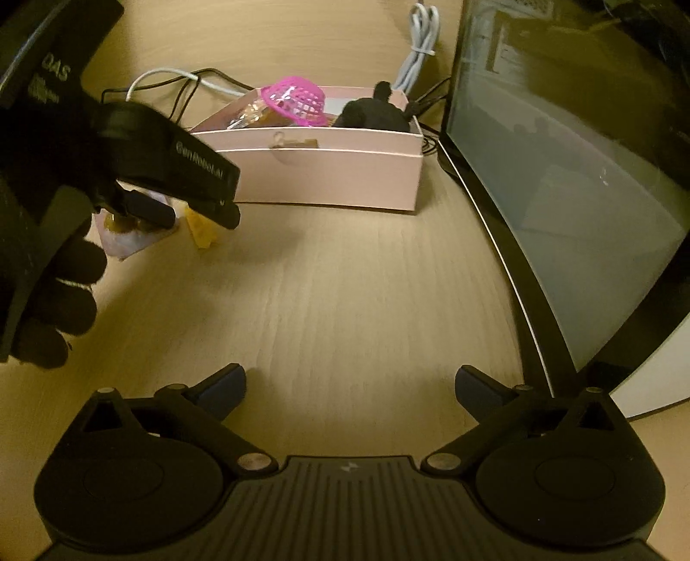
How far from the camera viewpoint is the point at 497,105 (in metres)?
0.216

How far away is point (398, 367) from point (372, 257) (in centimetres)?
8.9

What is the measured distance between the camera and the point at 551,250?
153mm

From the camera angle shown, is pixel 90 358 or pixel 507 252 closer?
pixel 90 358

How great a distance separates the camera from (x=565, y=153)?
0.447 feet

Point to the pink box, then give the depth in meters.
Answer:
(327, 172), 0.242 meters

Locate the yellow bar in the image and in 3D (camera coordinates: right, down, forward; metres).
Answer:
(200, 230), at (-0.113, -0.047, 0.217)

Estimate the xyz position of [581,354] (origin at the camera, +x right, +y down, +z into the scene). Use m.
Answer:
(0.104, 0.027, 0.116)

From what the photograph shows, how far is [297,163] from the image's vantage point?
237 mm

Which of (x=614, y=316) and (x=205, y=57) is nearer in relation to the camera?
(x=614, y=316)

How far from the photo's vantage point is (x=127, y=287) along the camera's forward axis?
0.187m

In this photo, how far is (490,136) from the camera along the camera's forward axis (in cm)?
23.2

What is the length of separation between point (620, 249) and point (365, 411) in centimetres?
13.9

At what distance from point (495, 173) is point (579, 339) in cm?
15.6

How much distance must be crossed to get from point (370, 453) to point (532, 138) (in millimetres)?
210

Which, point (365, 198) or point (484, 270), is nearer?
point (484, 270)

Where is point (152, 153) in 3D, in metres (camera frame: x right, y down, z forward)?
(-0.079, -0.055, 0.100)

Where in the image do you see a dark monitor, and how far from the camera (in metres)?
[561,172], 0.142 metres

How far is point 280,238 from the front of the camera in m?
0.234

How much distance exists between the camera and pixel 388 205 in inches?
10.34
